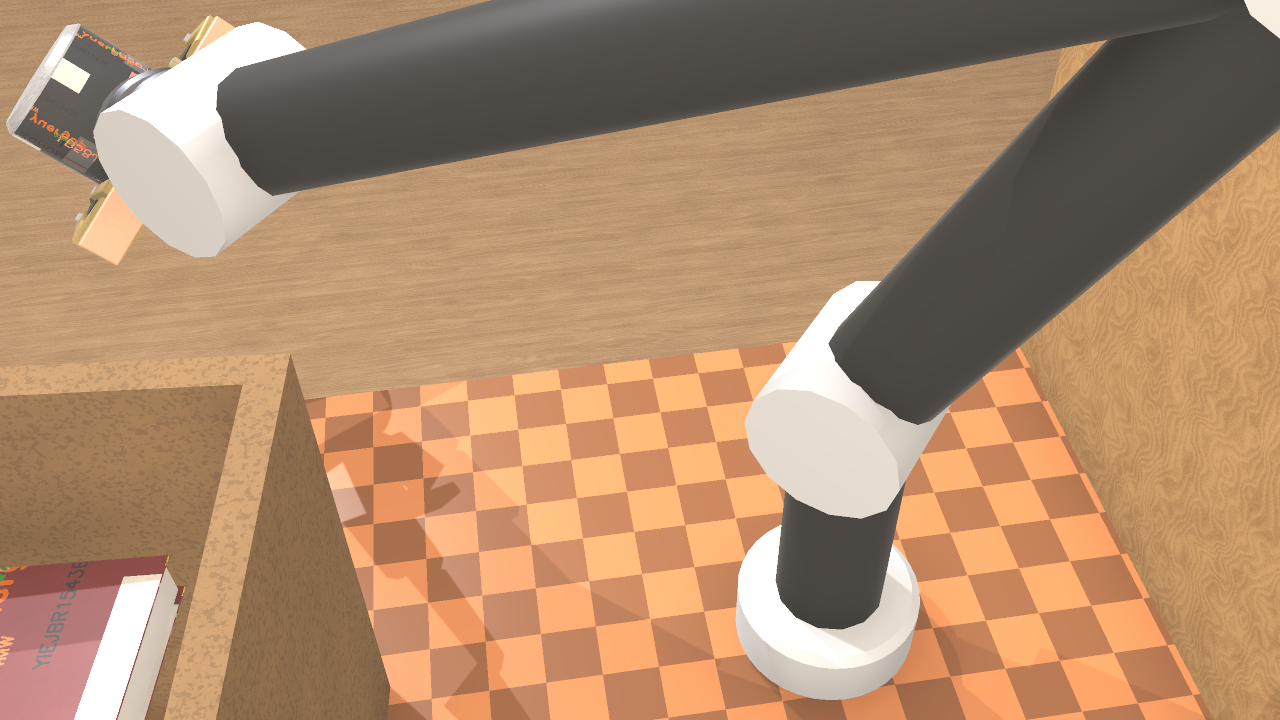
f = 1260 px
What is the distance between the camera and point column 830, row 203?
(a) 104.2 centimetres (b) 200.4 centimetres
(b)
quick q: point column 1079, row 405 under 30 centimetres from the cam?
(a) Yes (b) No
(b)
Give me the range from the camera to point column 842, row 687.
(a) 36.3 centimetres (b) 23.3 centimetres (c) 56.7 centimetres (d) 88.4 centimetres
(c)
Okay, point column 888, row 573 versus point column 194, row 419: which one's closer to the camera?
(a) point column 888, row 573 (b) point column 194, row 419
(b)
